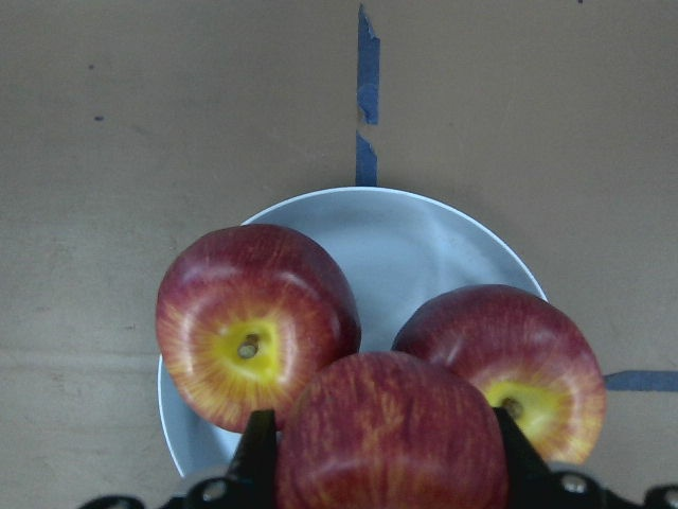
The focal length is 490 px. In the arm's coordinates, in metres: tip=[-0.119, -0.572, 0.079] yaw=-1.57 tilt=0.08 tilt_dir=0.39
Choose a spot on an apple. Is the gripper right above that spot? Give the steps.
Apple: pixel (387, 415)
Spot straight below the gripper: (372, 371)
Error right in the image ~ 0.002 m
Error up in the image ~ 0.020 m, after correcting for the viewing angle (in raw pixels, the point is below the landing spot)
Image right, in the arm's axes = (cos(yaw), sin(yaw)) = (cos(-1.57), sin(-1.57)) = (0.001, -1.000)
Image up, in the arm's axes = (-sin(yaw), cos(yaw)) = (1.000, 0.001)
Move = error right * image right + error up * image up = 0.002 * (0.001, -1.000) + 0.020 * (1.000, 0.001) = (0.020, -0.002) m
Target = tip + move = (-0.119, -0.572) + (0.020, -0.002) = (-0.099, -0.574) m
Length of the move = sqrt(0.020**2 + (-0.002)**2) = 0.02010 m
Lined up (within 0.02 m)? 0.02010 >= 0.02, so no
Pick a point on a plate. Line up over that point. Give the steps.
Plate: pixel (413, 249)
Spot straight below the gripper: (372, 371)
Error right in the image ~ 0.020 m
Error up in the image ~ 0.059 m
Image right, in the arm's axes = (cos(yaw), sin(yaw)) = (cos(-1.57), sin(-1.57)) = (0.001, -1.000)
Image up, in the arm's axes = (-sin(yaw), cos(yaw)) = (1.000, 0.001)
Move = error right * image right + error up * image up = 0.020 * (0.001, -1.000) + 0.059 * (1.000, 0.001) = (0.059, -0.020) m
Target = tip + move = (-0.119, -0.572) + (0.059, -0.020) = (-0.060, -0.592) m
Length of the move = sqrt(0.059**2 + (-0.020)**2) = 0.062 m
Lined up already (within 0.02 m)? 0.062 >= 0.02, so no
